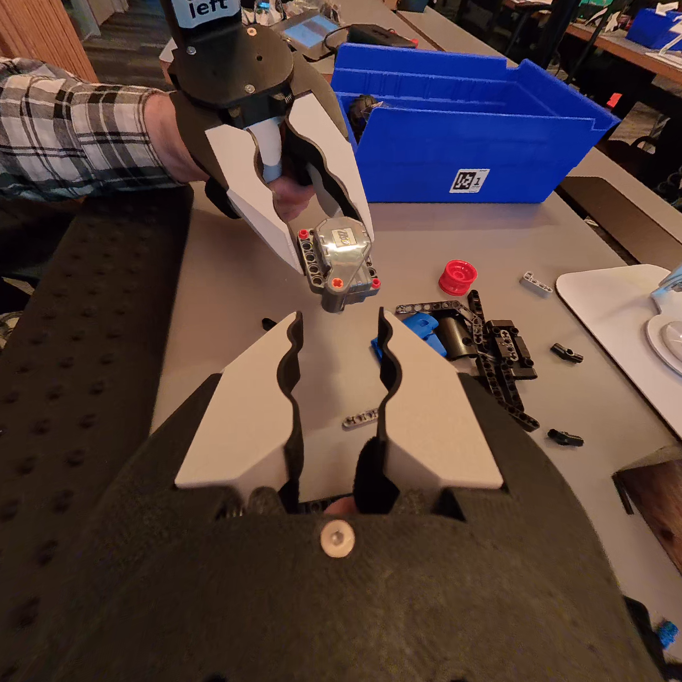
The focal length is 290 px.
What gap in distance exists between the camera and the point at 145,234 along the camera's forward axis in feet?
0.88

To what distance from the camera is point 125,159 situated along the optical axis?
0.26 meters

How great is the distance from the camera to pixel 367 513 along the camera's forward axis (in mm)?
175

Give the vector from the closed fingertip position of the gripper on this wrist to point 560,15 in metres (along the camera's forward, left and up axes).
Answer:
(0.530, -0.523, 0.761)

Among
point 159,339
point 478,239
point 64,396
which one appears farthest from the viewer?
point 478,239

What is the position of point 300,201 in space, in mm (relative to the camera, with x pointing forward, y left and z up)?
(241, 34, 118)

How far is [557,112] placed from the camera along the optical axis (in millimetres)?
376

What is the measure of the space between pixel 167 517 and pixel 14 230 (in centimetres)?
52.7

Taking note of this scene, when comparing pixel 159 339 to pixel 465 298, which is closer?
pixel 159 339

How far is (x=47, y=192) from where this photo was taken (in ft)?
0.88

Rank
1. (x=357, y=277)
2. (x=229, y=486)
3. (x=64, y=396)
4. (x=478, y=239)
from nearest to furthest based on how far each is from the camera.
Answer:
(x=229, y=486), (x=357, y=277), (x=64, y=396), (x=478, y=239)

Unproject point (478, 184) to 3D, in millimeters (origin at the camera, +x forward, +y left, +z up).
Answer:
(361, -174, 198)

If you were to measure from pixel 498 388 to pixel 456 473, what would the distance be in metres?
0.18

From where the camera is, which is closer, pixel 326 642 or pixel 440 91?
pixel 326 642

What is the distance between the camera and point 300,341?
0.12 metres

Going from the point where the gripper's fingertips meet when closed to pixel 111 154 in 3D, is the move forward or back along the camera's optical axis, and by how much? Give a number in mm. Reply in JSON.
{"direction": "forward", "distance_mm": 101}

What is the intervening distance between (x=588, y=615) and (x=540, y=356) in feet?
0.84

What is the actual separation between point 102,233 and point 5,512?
22.3cm

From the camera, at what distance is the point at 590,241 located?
361 millimetres

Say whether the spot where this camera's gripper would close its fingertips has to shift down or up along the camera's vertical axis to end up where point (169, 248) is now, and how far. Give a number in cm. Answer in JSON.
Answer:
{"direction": "up", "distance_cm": 7.3}

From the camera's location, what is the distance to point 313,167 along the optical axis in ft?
0.66

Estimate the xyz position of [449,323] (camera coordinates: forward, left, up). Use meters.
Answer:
(0.252, -0.096, 0.015)

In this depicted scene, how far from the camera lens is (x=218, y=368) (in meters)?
0.22

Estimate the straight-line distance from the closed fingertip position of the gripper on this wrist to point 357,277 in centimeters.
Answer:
2.3

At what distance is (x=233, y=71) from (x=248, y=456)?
0.737ft

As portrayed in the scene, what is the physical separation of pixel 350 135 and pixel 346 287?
0.973 ft
